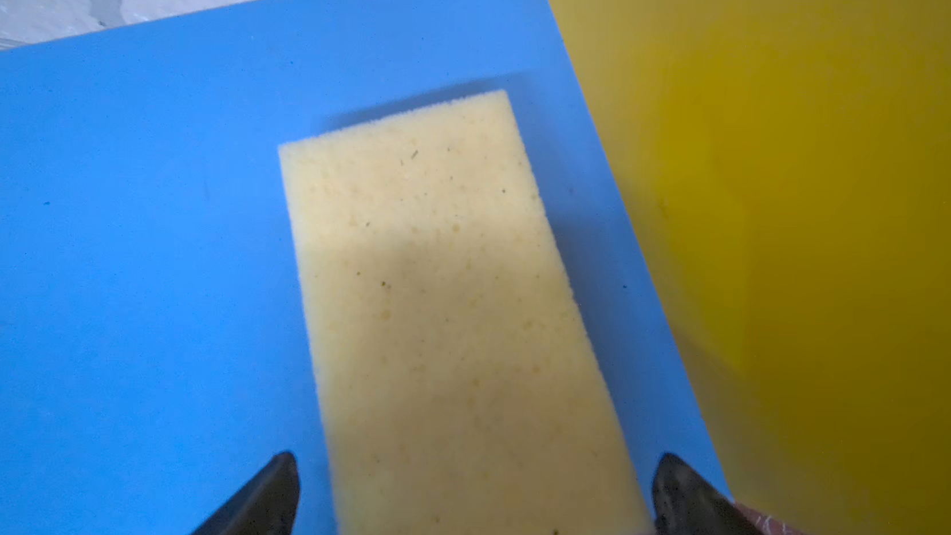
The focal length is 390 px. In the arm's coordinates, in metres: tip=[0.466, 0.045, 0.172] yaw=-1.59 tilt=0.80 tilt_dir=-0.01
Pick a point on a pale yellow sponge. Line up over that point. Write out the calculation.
Pale yellow sponge: pixel (446, 319)
Where the gripper would land: (466, 470)
Error right in the image ≈ -0.005 m
Error up in the image ≈ 0.033 m
Image right, in the arm's axes = (cos(yaw), sin(yaw)) = (cos(-1.59), sin(-1.59)) = (-0.019, -1.000)
Image up, in the arm's axes = (-sin(yaw), cos(yaw)) = (1.000, -0.019)
Move = error right × image right + error up × image up = -0.005 × (-0.019, -1.000) + 0.033 × (1.000, -0.019) = (0.033, 0.004) m
New position = tip + move = (0.466, 0.045) + (0.033, 0.004) = (0.499, 0.049) m
Distance to move = √(0.033² + 0.004²) = 0.033 m
Already lined up (within 0.02 m)? 0.033 ≥ 0.02, so no
